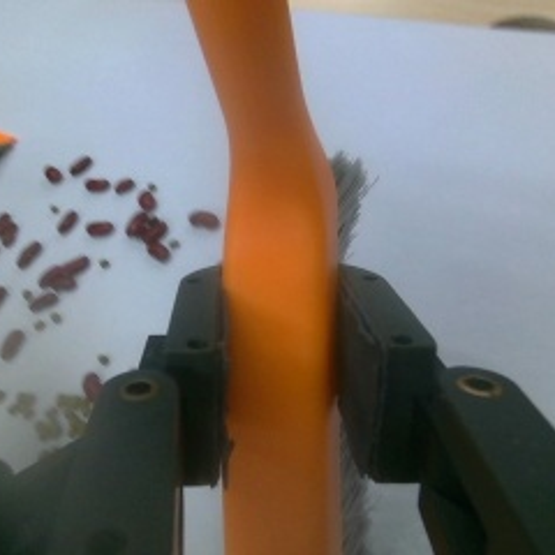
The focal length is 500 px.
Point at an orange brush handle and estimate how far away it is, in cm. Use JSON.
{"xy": [278, 248], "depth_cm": 8.7}
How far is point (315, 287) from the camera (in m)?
0.089
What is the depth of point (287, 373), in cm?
8.6
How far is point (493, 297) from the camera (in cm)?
20.4
